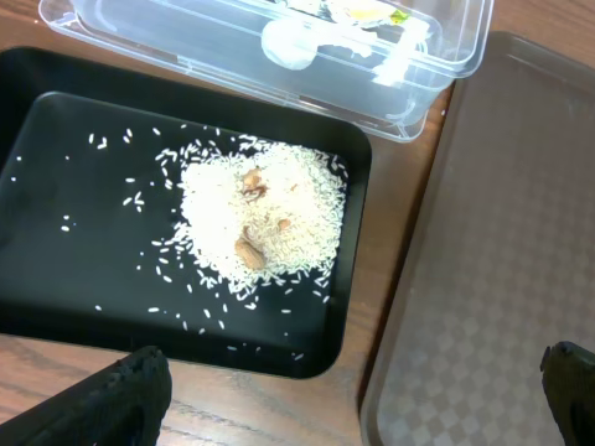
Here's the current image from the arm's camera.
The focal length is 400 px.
With 20 cm more along my pointing direction, would I still be short of the black tray at (37, 273)? Return a boolean.
=> false
How far left or right should I steer the arm to line up with the black tray at (37, 273)?
=> 21.9 cm to the left
